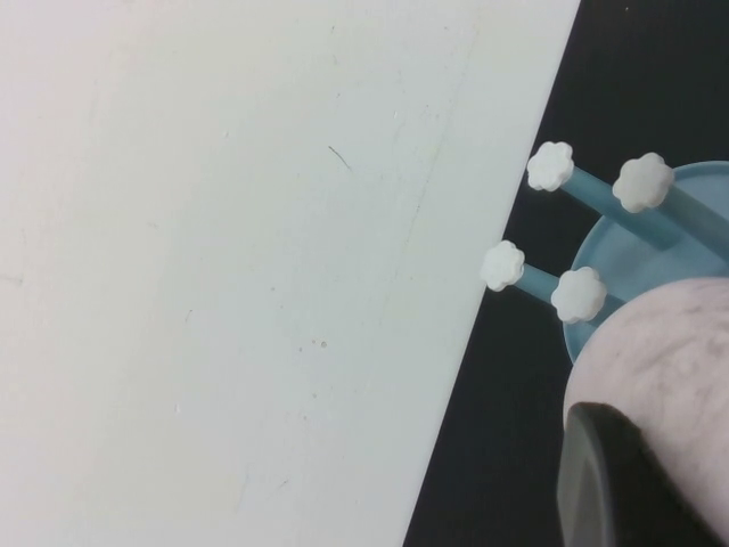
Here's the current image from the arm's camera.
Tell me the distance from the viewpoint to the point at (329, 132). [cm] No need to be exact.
54 cm from the camera.
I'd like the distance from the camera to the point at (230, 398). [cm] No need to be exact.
Its depth is about 52 cm.
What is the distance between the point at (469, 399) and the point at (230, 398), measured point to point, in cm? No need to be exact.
~21 cm
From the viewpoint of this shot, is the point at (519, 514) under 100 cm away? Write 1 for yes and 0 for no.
1
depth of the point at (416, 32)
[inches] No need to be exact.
About 23 in.
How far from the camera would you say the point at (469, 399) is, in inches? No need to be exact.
Close to 24 in.
